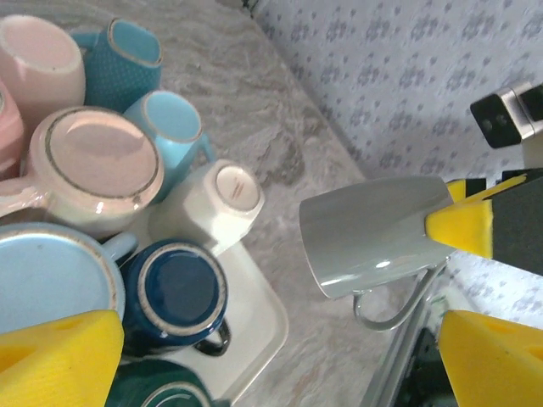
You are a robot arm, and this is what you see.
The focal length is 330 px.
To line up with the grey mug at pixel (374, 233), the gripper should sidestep right.
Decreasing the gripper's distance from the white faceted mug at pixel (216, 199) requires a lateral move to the left.
